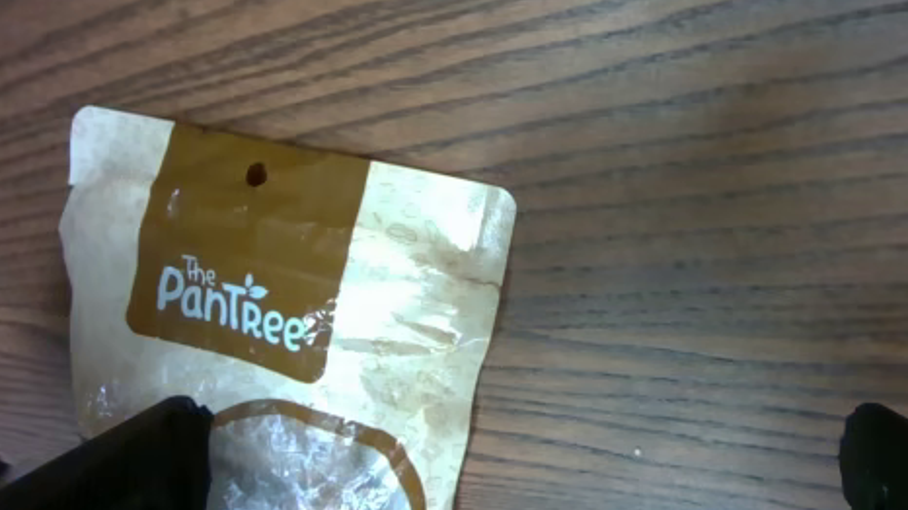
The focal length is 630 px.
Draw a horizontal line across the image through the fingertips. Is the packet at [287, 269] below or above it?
above
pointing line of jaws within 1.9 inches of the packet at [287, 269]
no
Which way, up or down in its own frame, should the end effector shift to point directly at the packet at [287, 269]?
down
